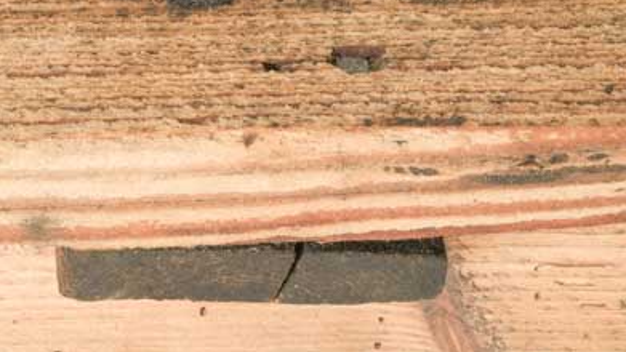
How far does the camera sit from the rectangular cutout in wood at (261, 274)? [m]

Roughly 0.961 m

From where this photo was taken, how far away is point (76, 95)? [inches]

Roughly 35.6 in

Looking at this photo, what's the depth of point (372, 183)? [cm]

Roughly 90.3 cm

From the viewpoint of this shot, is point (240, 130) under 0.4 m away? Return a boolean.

False

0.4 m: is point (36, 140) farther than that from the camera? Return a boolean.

True

